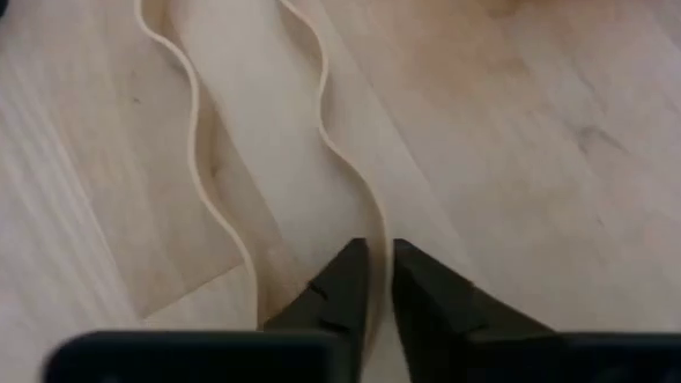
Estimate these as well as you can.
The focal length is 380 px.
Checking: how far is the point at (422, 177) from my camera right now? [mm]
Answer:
100 millimetres from the camera.
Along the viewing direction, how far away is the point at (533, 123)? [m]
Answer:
Roughly 0.104 metres.
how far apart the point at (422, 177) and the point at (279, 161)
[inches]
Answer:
My estimate is 1.5 inches.
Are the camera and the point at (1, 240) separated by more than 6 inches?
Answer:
no
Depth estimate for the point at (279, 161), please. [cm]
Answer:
About 10.0 centimetres from the camera.
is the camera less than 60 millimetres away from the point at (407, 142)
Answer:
no
